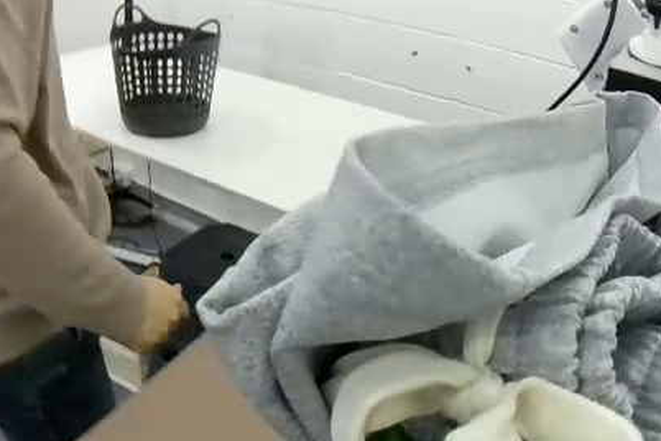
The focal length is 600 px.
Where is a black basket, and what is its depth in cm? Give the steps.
Pixel: (165, 64)
Opposite edges: (116, 67), (212, 80)
Apparent size = √((212 - 116)² + (80 - 67)²) = 97 px
Physical size ≈ 21.2 cm
Distance = focal length · physical size / apparent size = 600 · 21.2 / 97 = 131.1 cm
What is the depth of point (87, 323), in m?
0.57
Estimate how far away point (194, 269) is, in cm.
129.3
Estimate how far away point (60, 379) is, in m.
0.69
